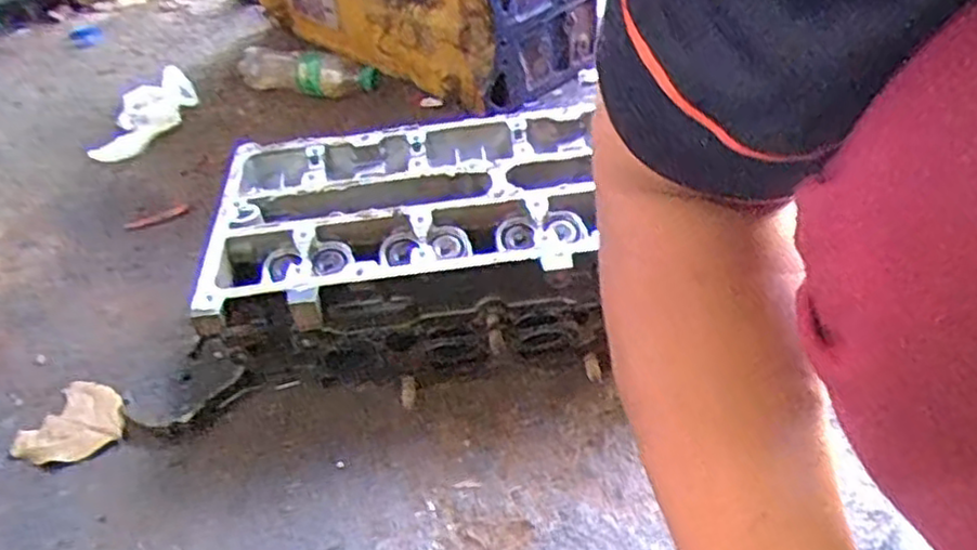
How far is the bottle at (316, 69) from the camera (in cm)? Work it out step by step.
Opposite edges: (236, 65), (377, 81)
Actual size ~ 18.5 cm
Size in the image = sqrt((377 - 236)**2 + (81 - 65)**2) = 142 px
Focal length ~ 770 px
Depth = focal length * actual size / size in the image = 770 * 18.5 / 142 = 100.3 cm
